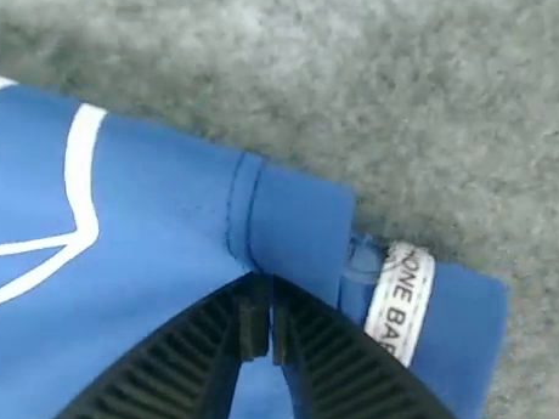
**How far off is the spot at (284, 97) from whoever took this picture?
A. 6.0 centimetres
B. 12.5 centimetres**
B.

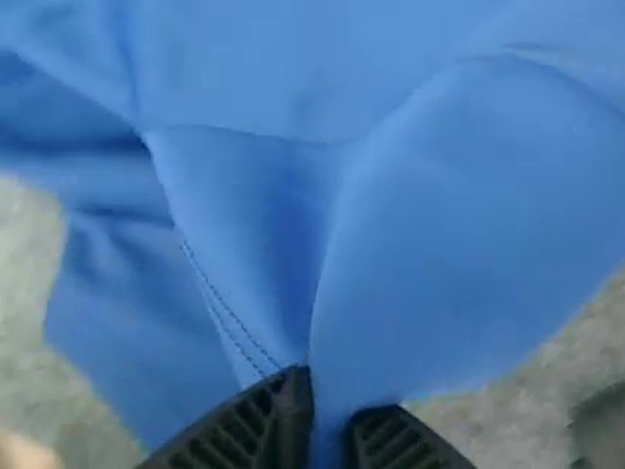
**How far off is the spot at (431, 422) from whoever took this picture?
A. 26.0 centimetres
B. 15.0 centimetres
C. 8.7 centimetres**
A.

